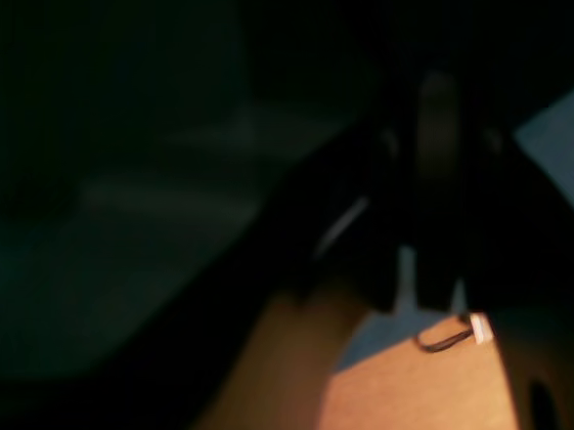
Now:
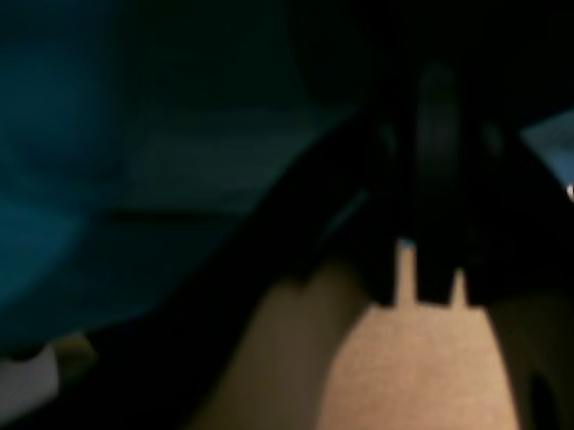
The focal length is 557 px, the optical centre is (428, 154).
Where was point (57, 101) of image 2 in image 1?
out of view
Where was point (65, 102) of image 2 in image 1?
out of view
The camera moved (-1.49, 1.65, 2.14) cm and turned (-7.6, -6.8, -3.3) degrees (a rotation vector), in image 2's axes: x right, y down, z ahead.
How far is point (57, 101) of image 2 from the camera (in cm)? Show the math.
Match in image 1: out of view, so can't triangulate
Depth ≈ 12.4 cm
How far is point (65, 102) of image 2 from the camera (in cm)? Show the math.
Match in image 1: out of view, so can't triangulate
Depth ≈ 12.4 cm
